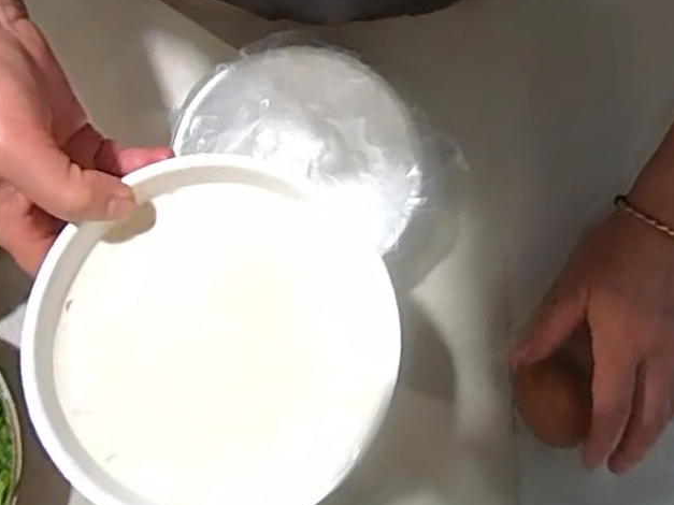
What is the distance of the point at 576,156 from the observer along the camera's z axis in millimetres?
468

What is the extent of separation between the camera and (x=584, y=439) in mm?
414

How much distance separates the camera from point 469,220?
46.9 centimetres

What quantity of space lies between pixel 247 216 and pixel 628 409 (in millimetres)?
251

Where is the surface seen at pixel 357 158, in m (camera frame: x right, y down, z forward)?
(0.014, -0.064, 0.447)

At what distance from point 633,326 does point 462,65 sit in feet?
0.69

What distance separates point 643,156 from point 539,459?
0.22 meters

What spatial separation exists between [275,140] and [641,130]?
25.4 centimetres

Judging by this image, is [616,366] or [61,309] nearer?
[61,309]

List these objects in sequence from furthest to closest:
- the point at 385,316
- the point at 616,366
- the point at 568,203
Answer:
the point at 568,203 → the point at 616,366 → the point at 385,316

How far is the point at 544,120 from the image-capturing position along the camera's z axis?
473 mm

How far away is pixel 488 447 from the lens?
460 millimetres

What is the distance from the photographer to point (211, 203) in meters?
0.31

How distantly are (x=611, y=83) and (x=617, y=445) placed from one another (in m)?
0.24

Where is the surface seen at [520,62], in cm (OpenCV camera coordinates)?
(13.1, -13.7, 47.5)

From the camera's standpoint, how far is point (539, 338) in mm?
417

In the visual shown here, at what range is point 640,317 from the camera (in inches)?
15.22

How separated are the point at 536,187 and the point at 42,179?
0.33 m

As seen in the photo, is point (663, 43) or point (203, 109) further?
point (663, 43)

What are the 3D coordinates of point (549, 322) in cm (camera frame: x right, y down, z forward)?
(12.8, 4.1, 41.5)

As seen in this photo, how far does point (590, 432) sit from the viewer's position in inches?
16.16

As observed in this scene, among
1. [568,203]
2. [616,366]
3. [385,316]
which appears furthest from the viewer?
[568,203]

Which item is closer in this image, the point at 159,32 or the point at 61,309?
the point at 61,309
